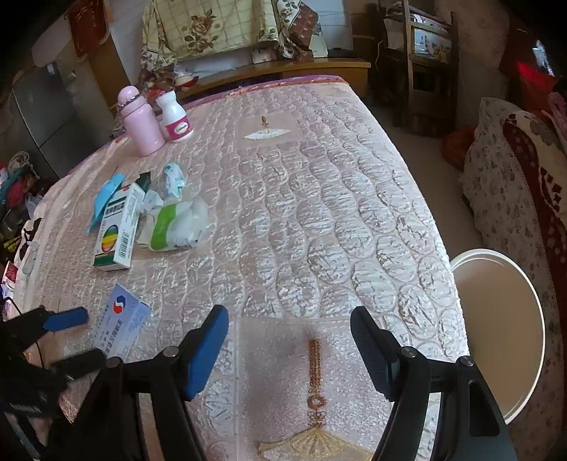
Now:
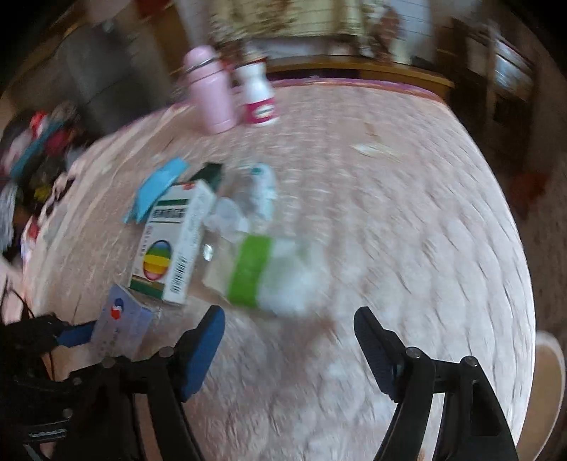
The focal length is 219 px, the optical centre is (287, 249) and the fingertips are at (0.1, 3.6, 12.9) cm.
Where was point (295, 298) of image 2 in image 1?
[187, 231]
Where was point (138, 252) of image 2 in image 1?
[98, 239]
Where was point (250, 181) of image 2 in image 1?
[164, 176]
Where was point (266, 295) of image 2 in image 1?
[171, 235]
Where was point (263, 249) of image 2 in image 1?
[171, 212]
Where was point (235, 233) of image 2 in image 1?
[155, 208]
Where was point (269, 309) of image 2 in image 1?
[173, 244]
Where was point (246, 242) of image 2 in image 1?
[161, 211]
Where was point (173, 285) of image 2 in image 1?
[120, 252]
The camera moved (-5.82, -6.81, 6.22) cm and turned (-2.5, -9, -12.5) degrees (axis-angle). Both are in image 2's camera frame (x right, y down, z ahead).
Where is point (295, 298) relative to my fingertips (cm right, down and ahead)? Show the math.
In image 1: (187, 231)
Lens distortion: small
With the camera's turn undone = (187, 231) rotated by (2.5, 9, 12.5) degrees = (232, 206)
Parallax in y = 206 - 298 = -92 px
Pixels from centre = 206 - 249 = -43 px
Depth = (focal length · move down - pixels from centre · move ahead) / parallax = (219 · (-6.81) - (-43) · 6.22) / (-92) = (-1491.39 - (-267.46)) / (-92) = -1223.93 / (-92) = 13.3 cm
Right of the camera = (x - centre x) · depth / focal length = (295 - 287) · 13.3 / 219 = 0.5 cm
Down from the camera = (y - centre y) · depth / focal length = (298 - 249) · 13.3 / 219 = 3.0 cm
Offset = (right, down, depth) - fingertips = (0.5, 3.0, 13.3) - (0.1, 3.6, 12.9) = (0.4, -0.6, 0.4) cm
Between the fingers? maybe
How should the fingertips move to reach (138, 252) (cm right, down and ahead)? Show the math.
In image 1: (98, 239)
Lens distortion: too large to triangulate
Estimated depth ≈ 15.6 cm
Right of the camera ≈ -12.8 cm
Down from the camera ≈ 0.2 cm
Offset = (right, down, depth) - fingertips = (-12.8, 0.2, 15.6) - (0.1, 3.6, 12.9) = (-12.9, -3.4, 2.7) cm
Between the fingers? no
